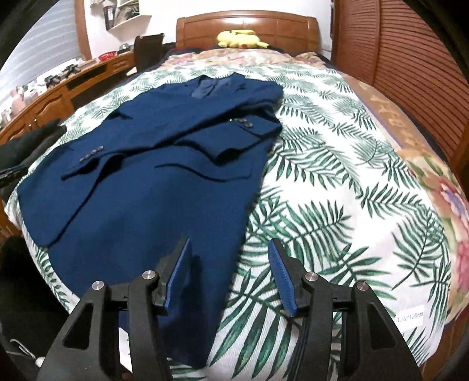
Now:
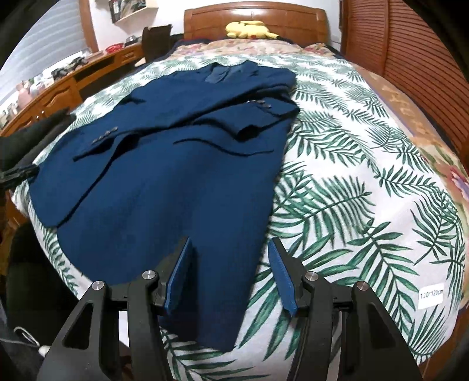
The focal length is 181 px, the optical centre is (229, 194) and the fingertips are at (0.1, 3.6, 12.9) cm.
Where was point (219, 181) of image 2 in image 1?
[196, 209]
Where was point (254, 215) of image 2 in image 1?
[226, 244]
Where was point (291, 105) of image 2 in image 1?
[273, 124]
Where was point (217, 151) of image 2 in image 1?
[195, 177]
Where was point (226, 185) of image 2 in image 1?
[202, 213]
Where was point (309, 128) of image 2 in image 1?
[291, 146]
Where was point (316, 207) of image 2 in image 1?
[288, 235]
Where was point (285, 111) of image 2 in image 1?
[266, 131]
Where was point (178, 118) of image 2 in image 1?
[161, 139]
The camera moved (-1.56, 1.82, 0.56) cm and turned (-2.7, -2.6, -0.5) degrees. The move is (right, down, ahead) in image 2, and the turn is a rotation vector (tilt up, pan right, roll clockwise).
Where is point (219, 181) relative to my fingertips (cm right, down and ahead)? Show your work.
Match in image 1: (196, 209)
Lens distortion: small
Corrected for the turn = (196, 209) rotated by (2.7, 2.6, 0.5) degrees = (204, 200)
Disparity in y = 200 - 181 = 19 px
Pixels from centre = 200 - 194 = 6 px
Depth = (focal length × move down - pixels from centre × move ahead) / disparity = (181 × 1.82 - 6 × 0.56) / 19 = (329.42 - 3.36) / 19 = 326.06 / 19 = 17.2 cm
Right of the camera = (x - centre x) × depth / focal length = (219 - 229) × 17.2 / 181 = -1.0 cm
Down from the camera = (y - centre y) × depth / focal length = (181 - 194) × 17.2 / 181 = -1.2 cm
Offset = (right, down, depth) - fingertips = (-1.0, -1.2, 17.2) - (0.1, 3.6, 12.9) = (-1.1, -4.8, 4.3) cm
Would closing now pinch that exact spot? no
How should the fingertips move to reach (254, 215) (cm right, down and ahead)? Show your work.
Match in image 1: (226, 244)
Lens distortion: small
Corrected for the turn = (226, 244) rotated by (2.7, 2.6, 0.5) degrees = (234, 235)
Disparity in x = 234 - 254 = -20 px
Pixels from centre = 234 - 229 = 5 px
Depth = (focal length × move right - pixels from centre × move ahead) / disparity = (181 × (-1.56) - 5 × 0.56) / (-20) = (-282.36 - 2.8) / (-20) = -285.16 / (-20) = 14.3 cm
Right of the camera = (x - centre x) × depth / focal length = (254 - 229) × 14.3 / 181 = 2.0 cm
Down from the camera = (y - centre y) × depth / focal length = (215 - 194) × 14.3 / 181 = 1.7 cm
Offset = (right, down, depth) - fingertips = (2.0, 1.7, 14.3) - (0.1, 3.6, 12.9) = (1.9, -1.9, 1.4) cm
Would closing now pinch that exact spot? no
